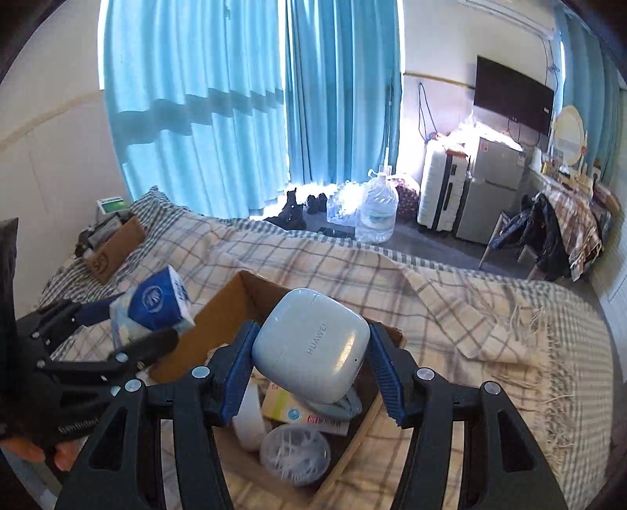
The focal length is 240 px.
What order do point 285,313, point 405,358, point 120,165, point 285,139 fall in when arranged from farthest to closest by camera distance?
point 285,139, point 120,165, point 285,313, point 405,358

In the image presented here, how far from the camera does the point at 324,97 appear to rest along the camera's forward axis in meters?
1.699

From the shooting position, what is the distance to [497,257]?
4.440 feet

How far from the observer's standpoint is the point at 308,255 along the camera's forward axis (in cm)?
46.4

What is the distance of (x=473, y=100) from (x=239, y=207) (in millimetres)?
1963

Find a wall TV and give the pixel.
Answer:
[513, 100]

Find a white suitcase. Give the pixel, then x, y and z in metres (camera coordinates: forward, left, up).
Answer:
(437, 196), at (1.478, -0.862, 0.463)

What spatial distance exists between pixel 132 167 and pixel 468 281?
3.838 feet

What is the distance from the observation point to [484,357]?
0.258 metres

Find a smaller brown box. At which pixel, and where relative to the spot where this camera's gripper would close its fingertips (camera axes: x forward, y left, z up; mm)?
[117, 251], offset (377, 540, 69)

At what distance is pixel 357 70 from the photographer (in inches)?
57.84

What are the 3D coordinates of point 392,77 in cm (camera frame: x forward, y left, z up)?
(144.9, -64.2, 149.8)

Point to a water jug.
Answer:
(378, 214)

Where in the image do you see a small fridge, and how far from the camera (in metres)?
[495, 192], 1.271 metres

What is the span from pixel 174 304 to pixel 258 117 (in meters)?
1.676

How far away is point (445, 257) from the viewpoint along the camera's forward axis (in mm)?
1477

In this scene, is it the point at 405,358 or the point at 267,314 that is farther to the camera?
the point at 267,314

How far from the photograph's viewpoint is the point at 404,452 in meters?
0.200

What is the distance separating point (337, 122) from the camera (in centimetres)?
182.1

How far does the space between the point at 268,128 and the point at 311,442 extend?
186.5cm

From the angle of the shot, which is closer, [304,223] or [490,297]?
[490,297]

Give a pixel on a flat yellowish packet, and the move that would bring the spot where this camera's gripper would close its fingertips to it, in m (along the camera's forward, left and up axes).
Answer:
(290, 408), offset (0.111, 0.027, -0.129)

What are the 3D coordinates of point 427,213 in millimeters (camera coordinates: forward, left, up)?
(1594, -834, 360)
